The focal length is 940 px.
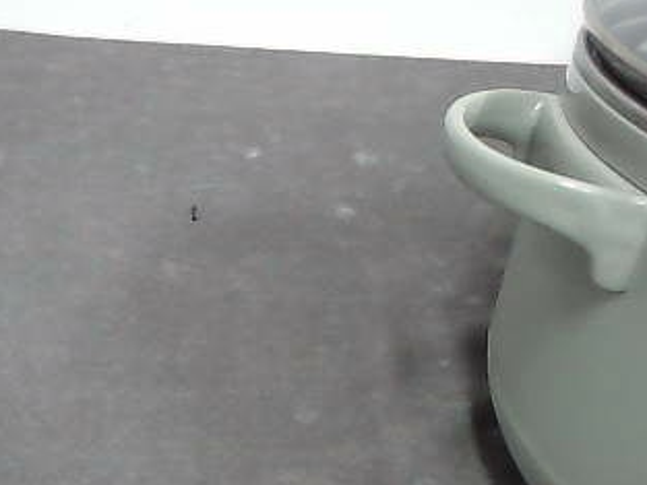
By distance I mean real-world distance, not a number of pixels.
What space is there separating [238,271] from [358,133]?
19.5 cm

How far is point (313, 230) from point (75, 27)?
34.8 cm

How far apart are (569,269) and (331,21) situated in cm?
52.0

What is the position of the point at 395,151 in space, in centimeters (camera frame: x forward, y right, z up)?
(57.5, 4.3, 5.4)

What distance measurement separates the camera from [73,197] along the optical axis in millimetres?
481

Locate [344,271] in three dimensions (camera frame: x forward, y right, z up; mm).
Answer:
(438, 10, -14)

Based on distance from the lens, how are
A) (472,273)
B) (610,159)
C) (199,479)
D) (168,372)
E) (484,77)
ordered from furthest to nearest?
(484,77) → (472,273) → (168,372) → (199,479) → (610,159)

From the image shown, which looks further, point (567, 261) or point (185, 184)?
point (185, 184)

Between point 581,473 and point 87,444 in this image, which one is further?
point 87,444

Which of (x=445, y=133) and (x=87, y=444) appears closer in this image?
(x=445, y=133)

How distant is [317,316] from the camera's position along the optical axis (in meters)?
0.399

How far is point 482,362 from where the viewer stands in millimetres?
379

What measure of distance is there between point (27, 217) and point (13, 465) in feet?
0.604

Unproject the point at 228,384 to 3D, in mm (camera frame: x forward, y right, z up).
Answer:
(350, -36, -54)

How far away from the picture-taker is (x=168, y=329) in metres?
0.381

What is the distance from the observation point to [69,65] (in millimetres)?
667

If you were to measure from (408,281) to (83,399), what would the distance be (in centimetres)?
16.4

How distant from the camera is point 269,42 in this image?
0.740 metres

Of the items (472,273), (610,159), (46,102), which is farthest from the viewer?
(46,102)

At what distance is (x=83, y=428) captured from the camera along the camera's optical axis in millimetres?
320

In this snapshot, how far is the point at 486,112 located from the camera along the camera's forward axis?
274 millimetres

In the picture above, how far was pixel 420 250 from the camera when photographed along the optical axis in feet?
1.515

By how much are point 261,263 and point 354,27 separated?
1.157 ft
